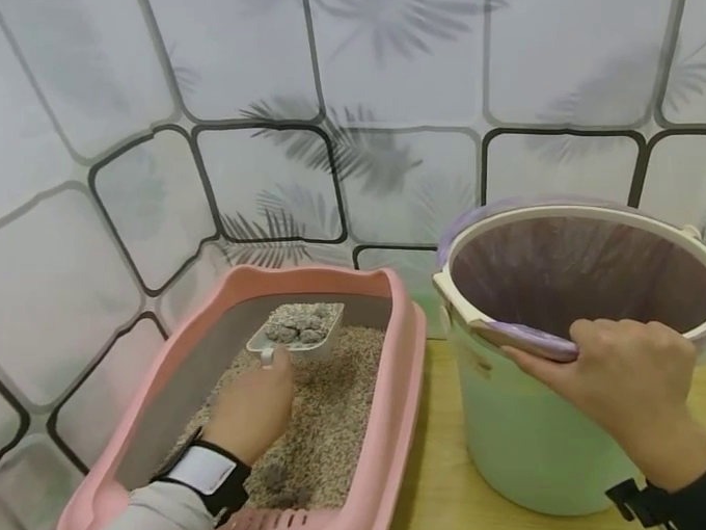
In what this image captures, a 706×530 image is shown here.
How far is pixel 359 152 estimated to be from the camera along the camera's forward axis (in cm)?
65.1

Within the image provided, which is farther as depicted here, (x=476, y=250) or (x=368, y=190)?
(x=368, y=190)

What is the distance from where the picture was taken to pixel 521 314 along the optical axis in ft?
1.891

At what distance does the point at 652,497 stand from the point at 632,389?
86 millimetres

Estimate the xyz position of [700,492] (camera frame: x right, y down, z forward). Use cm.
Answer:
(22.5, 16.5, 29.5)

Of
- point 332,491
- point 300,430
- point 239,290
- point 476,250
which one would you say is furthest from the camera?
point 239,290

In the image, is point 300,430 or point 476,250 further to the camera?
point 300,430

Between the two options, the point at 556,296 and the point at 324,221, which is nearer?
the point at 556,296

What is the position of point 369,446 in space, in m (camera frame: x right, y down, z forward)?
(0.018, 0.207, 0.517)

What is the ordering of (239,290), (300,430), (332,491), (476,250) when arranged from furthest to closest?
(239,290), (300,430), (332,491), (476,250)

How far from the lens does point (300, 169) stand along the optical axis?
0.692 m

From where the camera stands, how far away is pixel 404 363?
0.616 m

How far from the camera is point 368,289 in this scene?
0.732 m

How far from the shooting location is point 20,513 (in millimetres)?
530

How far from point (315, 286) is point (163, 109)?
31.7 cm

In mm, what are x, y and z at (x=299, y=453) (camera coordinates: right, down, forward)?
(-65, 263, 648)

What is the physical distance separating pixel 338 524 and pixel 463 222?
0.339 meters

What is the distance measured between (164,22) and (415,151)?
1.063 ft

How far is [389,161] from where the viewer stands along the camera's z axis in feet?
2.117

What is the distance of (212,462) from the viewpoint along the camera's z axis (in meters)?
0.419

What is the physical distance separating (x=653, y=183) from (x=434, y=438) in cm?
45.5

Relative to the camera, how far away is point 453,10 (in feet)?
1.708

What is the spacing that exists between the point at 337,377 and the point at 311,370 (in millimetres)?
41
